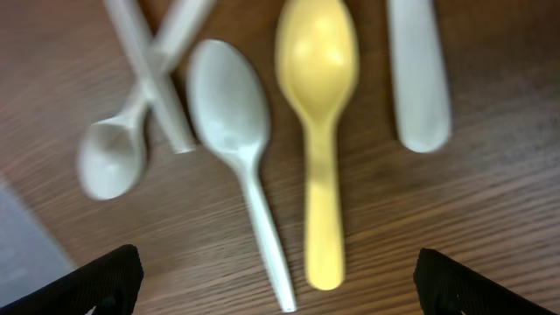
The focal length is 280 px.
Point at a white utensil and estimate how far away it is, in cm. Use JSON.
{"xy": [423, 103], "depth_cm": 13.1}
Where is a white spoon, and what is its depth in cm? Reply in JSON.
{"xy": [226, 95], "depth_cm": 14.3}
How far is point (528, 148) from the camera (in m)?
0.134
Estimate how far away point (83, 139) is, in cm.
16.6
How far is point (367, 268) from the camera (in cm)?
16.9
